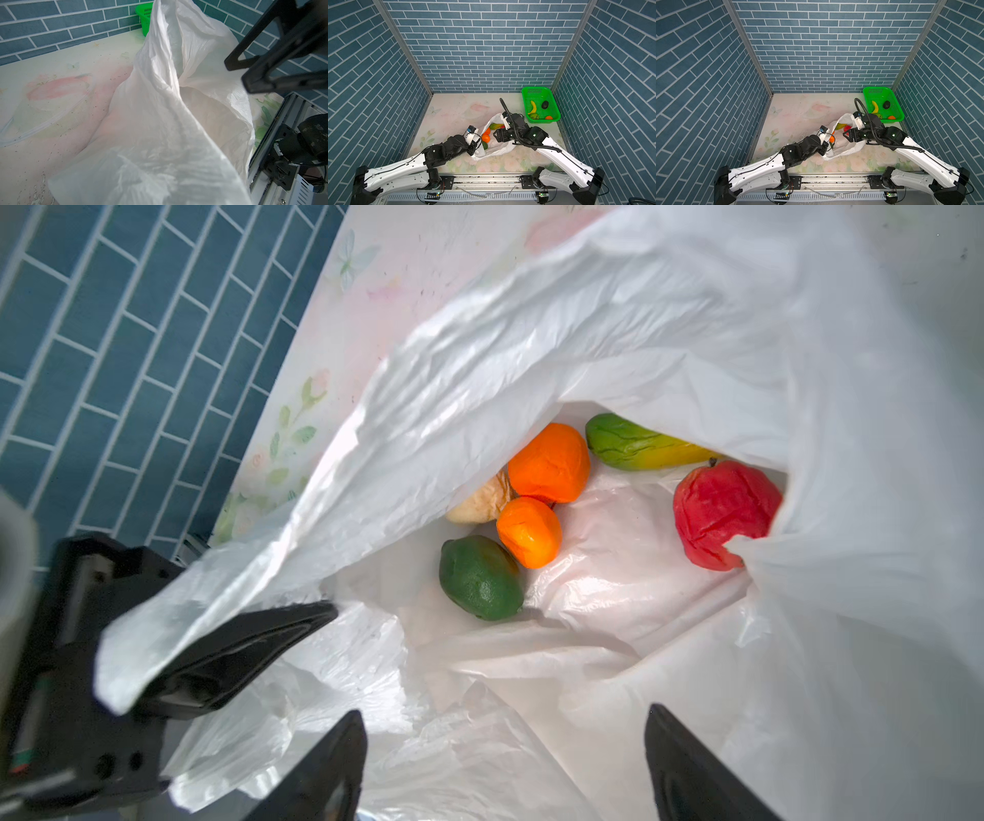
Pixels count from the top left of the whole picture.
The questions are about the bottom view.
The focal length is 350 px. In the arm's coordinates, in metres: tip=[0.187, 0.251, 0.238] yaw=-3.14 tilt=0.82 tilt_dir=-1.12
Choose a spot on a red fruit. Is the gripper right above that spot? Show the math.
Red fruit: at (718, 511)
Where the gripper would land: (608, 654)
Error right in the image ≈ 0.085 m
Error up in the image ≈ 0.090 m
Image right, in the arm's axes = (cos(yaw), sin(yaw)) = (cos(-3.14), sin(-3.14)) = (-1.000, -0.002)
Image up, in the arm's axes = (-sin(yaw), cos(yaw)) = (0.002, -1.000)
Move = error right * image right + error up * image up = 0.085 * (-1.000, -0.002) + 0.090 * (0.002, -1.000) = (-0.085, -0.090) m
Goal = tip + move = (0.187, 0.251) + (-0.085, -0.090) = (0.102, 0.161) m
Length of the move = sqrt((-0.085)^2 + (-0.090)^2) = 0.124 m
Lined up (within 0.02 m)? 0.124 >= 0.02, so no
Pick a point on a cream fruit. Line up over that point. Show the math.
Cream fruit: at (482, 506)
Where the gripper would land: (608, 654)
Error right in the image ≈ -0.095 m
Error up in the image ≈ 0.120 m
Image right, in the arm's axes = (cos(yaw), sin(yaw)) = (cos(-3.14), sin(-3.14)) = (-1.000, -0.002)
Image up, in the arm's axes = (-sin(yaw), cos(yaw)) = (0.002, -1.000)
Move = error right * image right + error up * image up = -0.095 * (-1.000, -0.002) + 0.120 * (0.002, -1.000) = (0.095, -0.120) m
Goal = tip + move = (0.187, 0.251) + (0.095, -0.120) = (0.282, 0.131) m
Length of the move = sqrt(0.095^2 + (-0.120)^2) = 0.153 m
Lined up before moving (within 0.02 m)? 0.153 >= 0.02, so no
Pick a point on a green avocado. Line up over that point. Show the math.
Green avocado: at (479, 579)
Where the gripper would land: (608, 654)
Error right in the image ≈ -0.093 m
Error up in the image ≈ 0.058 m
Image right, in the arm's axes = (cos(yaw), sin(yaw)) = (cos(-3.14), sin(-3.14)) = (-1.000, -0.002)
Image up, in the arm's axes = (-sin(yaw), cos(yaw)) = (0.002, -1.000)
Move = error right * image right + error up * image up = -0.093 * (-1.000, -0.002) + 0.058 * (0.002, -1.000) = (0.093, -0.058) m
Goal = tip + move = (0.187, 0.251) + (0.093, -0.058) = (0.280, 0.193) m
Length of the move = sqrt(0.093^2 + (-0.058)^2) = 0.110 m
Lined up before moving (within 0.02 m)? 0.110 >= 0.02, so no
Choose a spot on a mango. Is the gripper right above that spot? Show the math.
Mango: at (639, 447)
Where the gripper would land: (608, 654)
Error right in the image ≈ 0.041 m
Error up in the image ≈ 0.153 m
Image right, in the arm's axes = (cos(yaw), sin(yaw)) = (cos(-3.14), sin(-3.14)) = (-1.000, -0.002)
Image up, in the arm's axes = (-sin(yaw), cos(yaw)) = (0.002, -1.000)
Move = error right * image right + error up * image up = 0.041 * (-1.000, -0.002) + 0.153 * (0.002, -1.000) = (-0.041, -0.153) m
Goal = tip + move = (0.187, 0.251) + (-0.041, -0.153) = (0.146, 0.098) m
Length of the move = sqrt((-0.041)^2 + (-0.153)^2) = 0.158 m
Lined up (within 0.02 m)? 0.158 >= 0.02, so no
